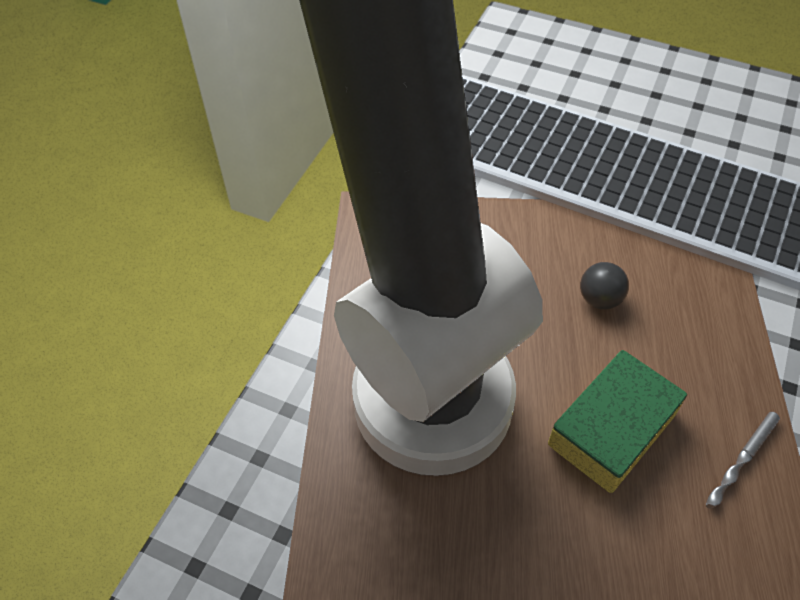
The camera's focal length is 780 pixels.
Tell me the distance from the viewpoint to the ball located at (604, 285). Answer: Estimated at 67.9 cm.
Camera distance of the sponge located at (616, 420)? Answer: Roughly 60.6 cm.
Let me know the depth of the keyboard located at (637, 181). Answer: Approximately 78.4 cm.
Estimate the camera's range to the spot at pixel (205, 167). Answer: Approximately 201.7 cm.
